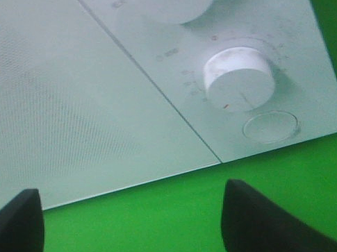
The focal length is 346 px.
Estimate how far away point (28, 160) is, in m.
0.297
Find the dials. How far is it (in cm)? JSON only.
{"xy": [239, 78], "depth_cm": 18.8}
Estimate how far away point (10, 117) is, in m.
0.255
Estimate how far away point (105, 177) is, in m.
0.309
